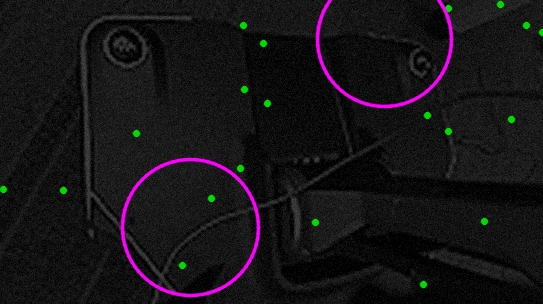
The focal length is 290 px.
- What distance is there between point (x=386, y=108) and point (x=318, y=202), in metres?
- Roughly 0.313 m.
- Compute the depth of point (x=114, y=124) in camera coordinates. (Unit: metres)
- Roughly 0.383 m.
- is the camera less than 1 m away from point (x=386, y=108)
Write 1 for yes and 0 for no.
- 1
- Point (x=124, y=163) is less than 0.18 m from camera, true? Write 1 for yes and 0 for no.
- 0
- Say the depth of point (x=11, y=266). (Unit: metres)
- Roughly 0.511 m.
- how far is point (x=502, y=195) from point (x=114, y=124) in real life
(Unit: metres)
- Roughly 0.409 m.
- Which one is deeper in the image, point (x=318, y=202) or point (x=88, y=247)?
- Point (x=88, y=247).
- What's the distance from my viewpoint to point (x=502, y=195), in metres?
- Roughly 0.194 m.
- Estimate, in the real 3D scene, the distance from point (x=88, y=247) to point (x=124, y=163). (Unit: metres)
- Roughly 0.382 m.
